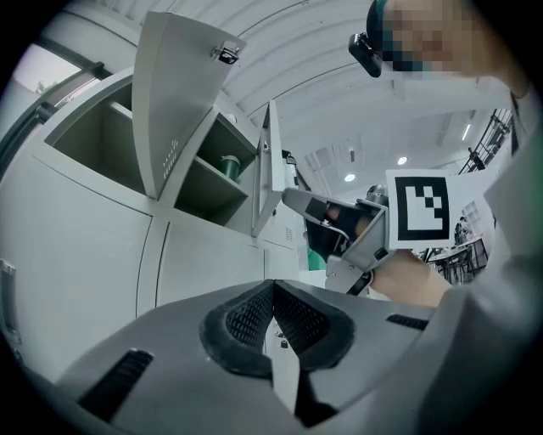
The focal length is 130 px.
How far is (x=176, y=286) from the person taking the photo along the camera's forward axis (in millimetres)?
176

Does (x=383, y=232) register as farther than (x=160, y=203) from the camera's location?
No

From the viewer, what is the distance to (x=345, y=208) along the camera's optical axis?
0.115m

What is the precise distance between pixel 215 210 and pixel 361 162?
570.9 cm

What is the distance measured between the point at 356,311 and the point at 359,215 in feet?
0.274

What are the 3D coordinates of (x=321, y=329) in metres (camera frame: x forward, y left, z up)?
(0.054, -0.027, -0.062)

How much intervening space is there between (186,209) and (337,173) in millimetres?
5727

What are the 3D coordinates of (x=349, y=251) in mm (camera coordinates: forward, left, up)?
(99, -66, -30)

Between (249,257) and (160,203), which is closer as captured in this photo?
(160,203)

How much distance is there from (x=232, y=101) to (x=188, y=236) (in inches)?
62.74

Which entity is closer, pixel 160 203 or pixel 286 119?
pixel 160 203

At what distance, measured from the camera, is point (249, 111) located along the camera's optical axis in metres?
1.238

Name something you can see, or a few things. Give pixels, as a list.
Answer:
- open door (182, 102)

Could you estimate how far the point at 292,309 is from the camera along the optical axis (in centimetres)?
8.0

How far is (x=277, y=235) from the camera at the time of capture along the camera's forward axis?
1.737 ft

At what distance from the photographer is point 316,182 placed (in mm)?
5243

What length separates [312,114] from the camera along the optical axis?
1264mm

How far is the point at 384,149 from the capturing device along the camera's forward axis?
3.534 meters
